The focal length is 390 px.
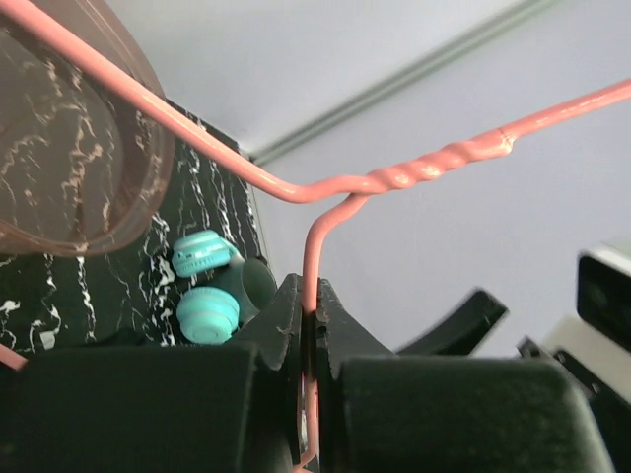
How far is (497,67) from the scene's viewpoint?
0.74 meters

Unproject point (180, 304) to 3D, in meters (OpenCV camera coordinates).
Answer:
(-0.185, 0.087, 0.521)

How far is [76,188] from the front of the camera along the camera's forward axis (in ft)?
1.58

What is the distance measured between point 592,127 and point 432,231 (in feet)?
1.04

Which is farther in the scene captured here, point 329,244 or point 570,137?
point 329,244

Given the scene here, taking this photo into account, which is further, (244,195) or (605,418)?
(244,195)

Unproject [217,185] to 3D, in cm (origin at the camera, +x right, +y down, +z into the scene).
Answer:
(-19.7, -10.7, 75.8)

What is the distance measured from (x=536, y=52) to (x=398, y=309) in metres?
0.55

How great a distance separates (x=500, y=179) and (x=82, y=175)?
67.7 cm

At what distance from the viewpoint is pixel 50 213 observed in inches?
17.28

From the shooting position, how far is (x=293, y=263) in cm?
88.3

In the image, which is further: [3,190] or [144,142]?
[144,142]

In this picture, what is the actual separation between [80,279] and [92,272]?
17mm

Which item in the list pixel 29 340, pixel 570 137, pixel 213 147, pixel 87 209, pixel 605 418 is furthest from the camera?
pixel 570 137

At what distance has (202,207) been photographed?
69.0 centimetres

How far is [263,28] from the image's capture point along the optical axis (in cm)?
63.4

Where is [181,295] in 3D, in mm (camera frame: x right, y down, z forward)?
(-200, 82, 568)

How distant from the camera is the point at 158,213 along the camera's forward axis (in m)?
0.59

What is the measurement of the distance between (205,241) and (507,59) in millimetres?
659

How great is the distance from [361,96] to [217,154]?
82.0cm

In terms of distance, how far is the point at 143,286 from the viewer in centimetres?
51.4

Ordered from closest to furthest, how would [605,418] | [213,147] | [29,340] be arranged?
[213,147]
[605,418]
[29,340]

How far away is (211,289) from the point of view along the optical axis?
52.8 cm
